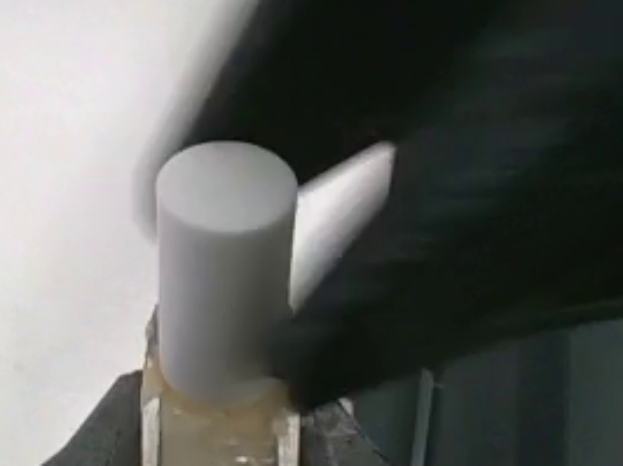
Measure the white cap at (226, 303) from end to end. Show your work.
Actual span ≈ 3.2 cm
Opposite edges: (226, 144), (226, 403)
Apparent span = 403 - 144 = 259 px
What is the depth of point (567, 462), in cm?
40.8
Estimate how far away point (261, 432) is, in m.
0.115
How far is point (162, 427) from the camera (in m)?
0.115
